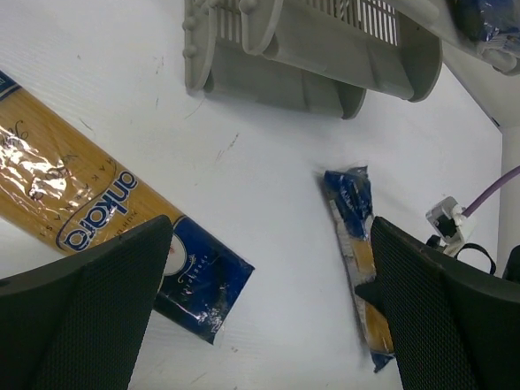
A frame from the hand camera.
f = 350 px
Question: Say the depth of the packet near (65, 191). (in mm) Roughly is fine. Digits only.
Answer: 260

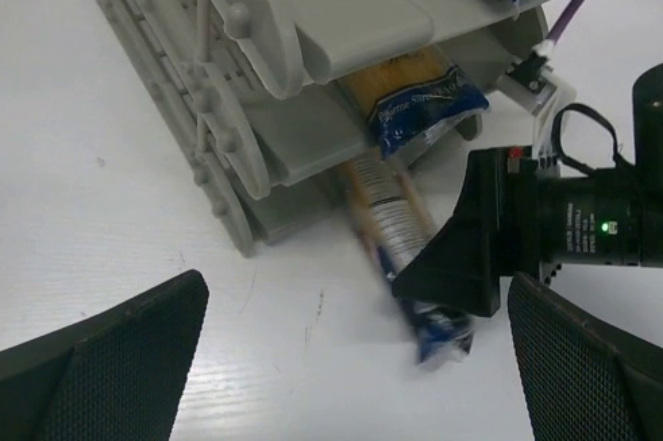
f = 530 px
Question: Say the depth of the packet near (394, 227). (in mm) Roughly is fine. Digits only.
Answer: 398

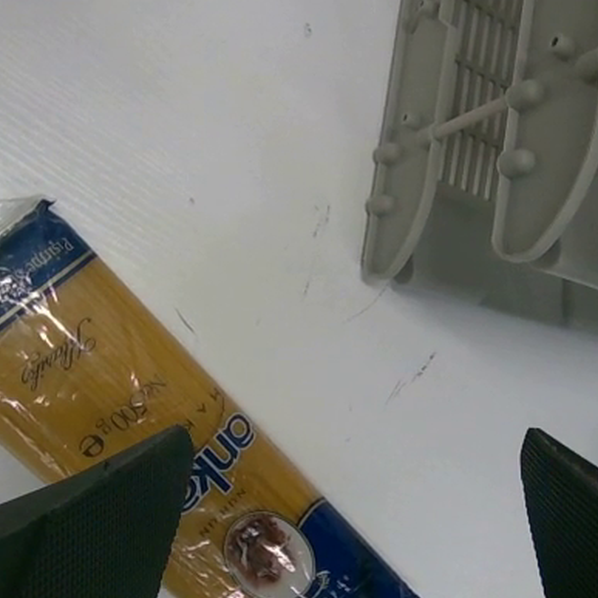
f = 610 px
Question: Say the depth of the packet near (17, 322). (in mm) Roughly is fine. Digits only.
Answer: 237

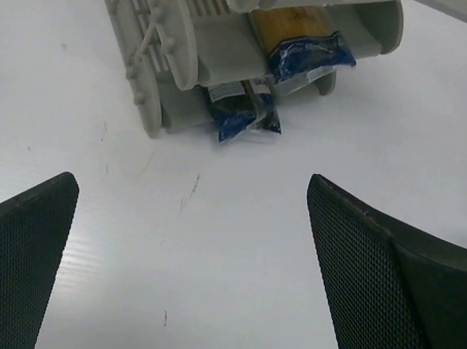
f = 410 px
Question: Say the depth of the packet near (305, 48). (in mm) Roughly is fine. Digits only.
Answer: 337

